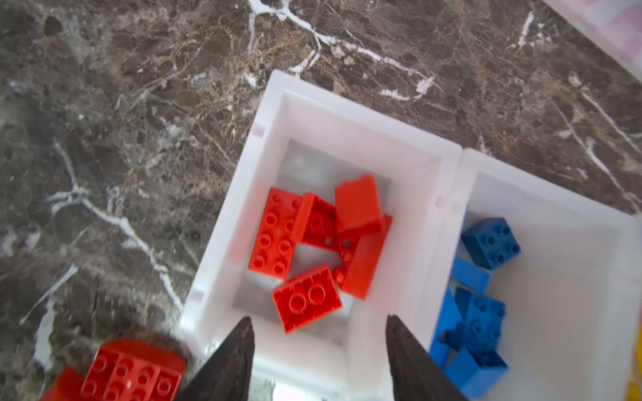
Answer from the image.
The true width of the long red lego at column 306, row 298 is 2 inches.
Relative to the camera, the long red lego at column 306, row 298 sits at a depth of 7 inches.
